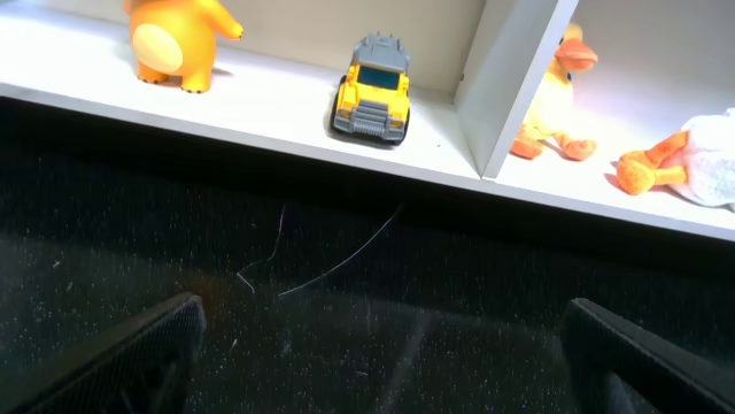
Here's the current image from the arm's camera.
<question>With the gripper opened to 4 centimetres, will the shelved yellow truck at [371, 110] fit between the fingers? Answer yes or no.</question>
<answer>no</answer>
